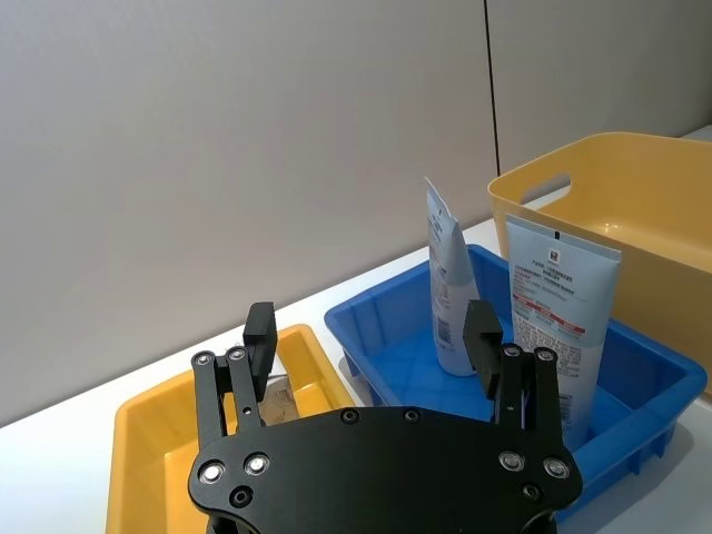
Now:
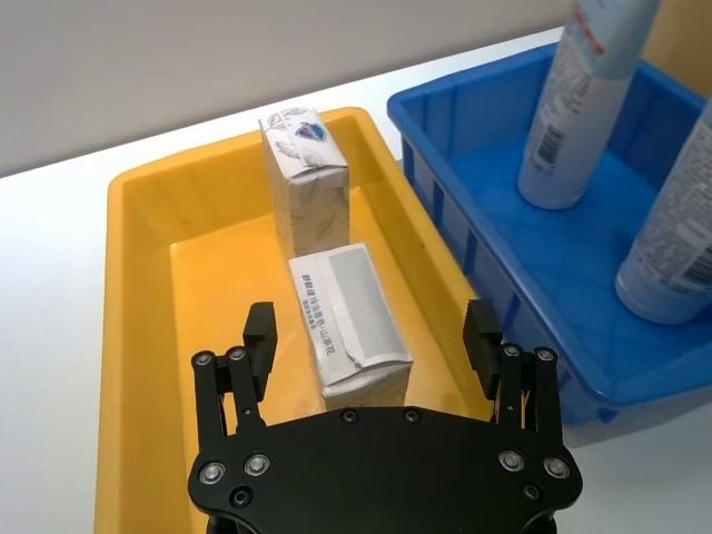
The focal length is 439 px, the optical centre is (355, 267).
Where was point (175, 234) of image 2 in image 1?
[168, 444]
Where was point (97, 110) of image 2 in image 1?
[110, 353]
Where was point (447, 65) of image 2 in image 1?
[380, 274]
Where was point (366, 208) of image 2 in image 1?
[323, 399]
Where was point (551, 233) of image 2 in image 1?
[469, 395]
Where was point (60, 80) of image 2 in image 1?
[85, 336]
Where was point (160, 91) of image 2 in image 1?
[159, 331]
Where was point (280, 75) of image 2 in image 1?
[251, 303]
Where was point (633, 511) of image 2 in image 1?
out of view
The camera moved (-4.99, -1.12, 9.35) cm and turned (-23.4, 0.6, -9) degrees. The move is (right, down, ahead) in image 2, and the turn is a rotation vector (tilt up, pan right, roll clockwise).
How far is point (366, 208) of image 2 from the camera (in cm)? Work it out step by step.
In image 1: (323, 399)
Lens distortion: small
Corrected for the turn = (323, 399) rotated by (23.4, -0.6, 9) degrees = (314, 210)
Disparity in x = 314 - 366 = -52 px
Pixels from centre = 314 - 355 = -41 px
Depth = (focal length × move right - pixels from centre × move ahead) / disparity = (439 × (-4.99) - (-41) × 9.35) / (-52) = (-2190.61 - (-383.35)) / (-52) = -1807.26 / (-52) = 34.8 cm
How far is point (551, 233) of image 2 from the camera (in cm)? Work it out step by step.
In image 1: (469, 395)
Lens distortion: small
Corrected for the turn = (469, 395) rotated by (23.4, -0.6, 9) degrees = (453, 228)
Disparity in x = 453 - 551 = -98 px
Pixels from centre = 453 - 355 = 98 px
Depth = (focal length × move right - pixels from centre × move ahead) / disparity = (439 × (-4.99) - 98 × 9.35) / (-98) = (-2190.61 - 916.3) / (-98) = -3106.91 / (-98) = 31.7 cm
